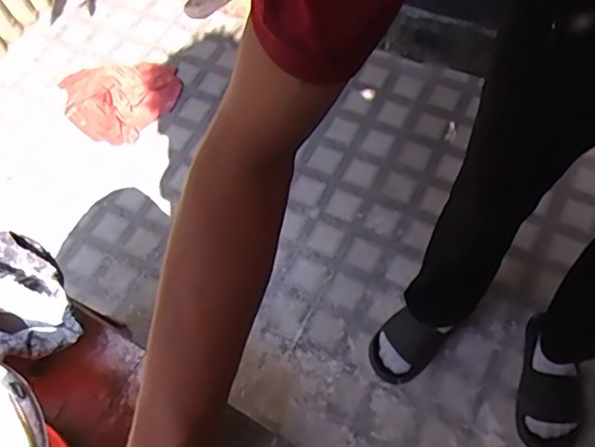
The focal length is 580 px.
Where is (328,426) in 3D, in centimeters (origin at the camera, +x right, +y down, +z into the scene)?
(6.3, 41.5, 118.1)

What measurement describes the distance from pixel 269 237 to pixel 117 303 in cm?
104.6

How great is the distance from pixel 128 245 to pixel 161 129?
0.35 m

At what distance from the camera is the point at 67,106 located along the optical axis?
5.229ft

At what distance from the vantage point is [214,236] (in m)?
0.38

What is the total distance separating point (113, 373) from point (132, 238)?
0.69 m

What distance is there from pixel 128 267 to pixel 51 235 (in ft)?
0.96

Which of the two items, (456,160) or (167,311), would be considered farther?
(456,160)

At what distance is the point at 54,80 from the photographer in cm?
165.8

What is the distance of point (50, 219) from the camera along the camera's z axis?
1517mm

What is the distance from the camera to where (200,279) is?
37.7cm

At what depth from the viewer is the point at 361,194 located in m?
1.42

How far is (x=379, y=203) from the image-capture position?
1407 mm

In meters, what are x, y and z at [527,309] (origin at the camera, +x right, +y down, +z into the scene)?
(0.492, 0.183, 1.234)

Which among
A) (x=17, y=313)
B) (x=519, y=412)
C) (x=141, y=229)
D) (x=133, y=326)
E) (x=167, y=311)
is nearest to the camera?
(x=167, y=311)

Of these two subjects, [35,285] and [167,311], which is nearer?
[167,311]

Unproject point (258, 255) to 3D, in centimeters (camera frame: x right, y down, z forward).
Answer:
(-2.7, 2.2, 39.2)

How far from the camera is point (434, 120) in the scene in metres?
1.50

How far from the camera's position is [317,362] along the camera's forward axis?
1243mm

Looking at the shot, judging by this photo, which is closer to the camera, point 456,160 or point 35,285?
point 35,285

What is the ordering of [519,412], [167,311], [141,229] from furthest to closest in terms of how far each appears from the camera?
[141,229] > [519,412] > [167,311]

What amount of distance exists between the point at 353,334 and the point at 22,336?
0.72 m

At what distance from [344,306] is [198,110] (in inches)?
27.85
